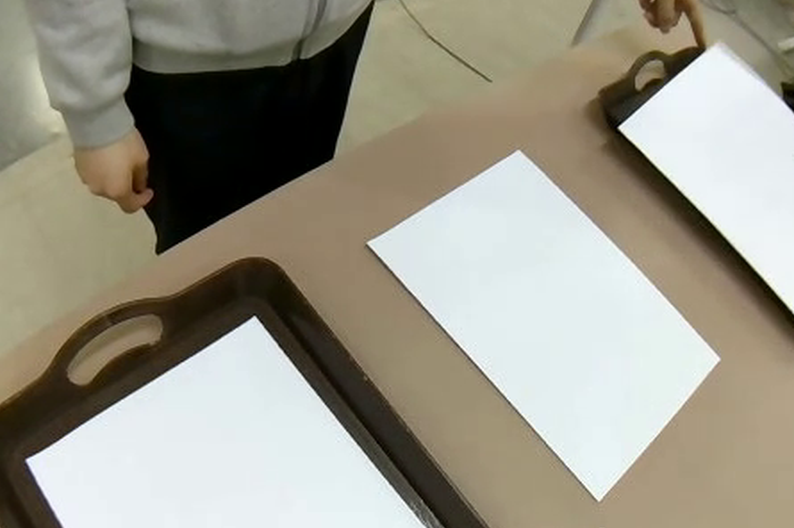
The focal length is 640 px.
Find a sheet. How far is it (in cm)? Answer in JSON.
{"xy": [545, 304], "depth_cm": 56.9}
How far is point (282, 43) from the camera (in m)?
0.597
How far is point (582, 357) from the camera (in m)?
0.556
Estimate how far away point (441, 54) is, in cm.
200.6
